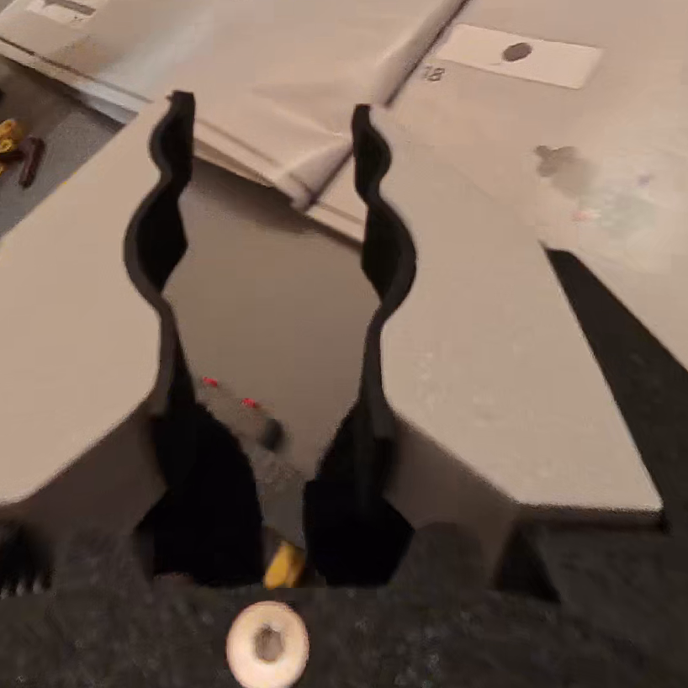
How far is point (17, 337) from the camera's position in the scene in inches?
3.11

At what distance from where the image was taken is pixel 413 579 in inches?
2.52

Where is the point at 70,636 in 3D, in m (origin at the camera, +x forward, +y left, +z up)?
(0.055, 0.021, -0.021)

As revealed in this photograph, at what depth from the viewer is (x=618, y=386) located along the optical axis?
8.0 centimetres

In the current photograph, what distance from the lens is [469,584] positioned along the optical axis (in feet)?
0.211

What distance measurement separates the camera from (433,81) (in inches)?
8.98

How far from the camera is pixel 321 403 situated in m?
0.205

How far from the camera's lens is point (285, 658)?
59mm

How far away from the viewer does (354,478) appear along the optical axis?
0.632 feet

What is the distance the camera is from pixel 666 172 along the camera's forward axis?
0.193 m
